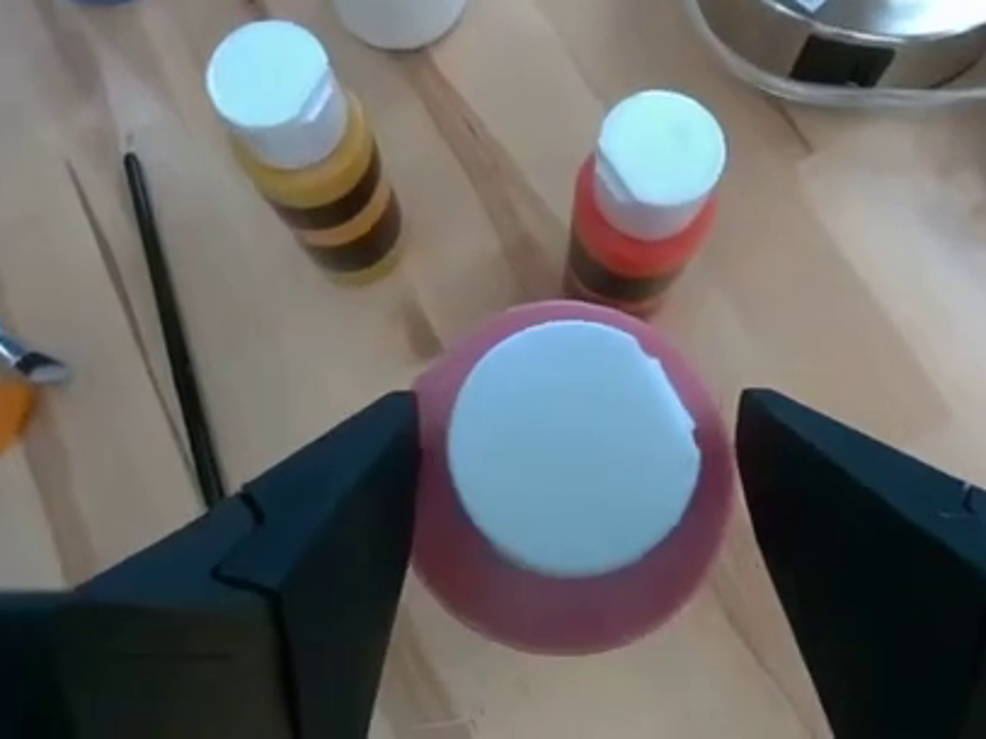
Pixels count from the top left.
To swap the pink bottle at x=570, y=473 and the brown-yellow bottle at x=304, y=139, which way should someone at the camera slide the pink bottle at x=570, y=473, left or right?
left
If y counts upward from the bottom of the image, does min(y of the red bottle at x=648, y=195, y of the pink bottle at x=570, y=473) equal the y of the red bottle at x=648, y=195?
no
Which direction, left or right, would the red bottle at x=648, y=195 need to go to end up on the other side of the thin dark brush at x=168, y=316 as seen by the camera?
left
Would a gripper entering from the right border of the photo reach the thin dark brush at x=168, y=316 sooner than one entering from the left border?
no
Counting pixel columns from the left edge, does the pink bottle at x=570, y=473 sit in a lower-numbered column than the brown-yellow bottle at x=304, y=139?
no
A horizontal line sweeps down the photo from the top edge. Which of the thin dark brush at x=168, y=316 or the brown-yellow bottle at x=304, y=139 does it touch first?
the brown-yellow bottle
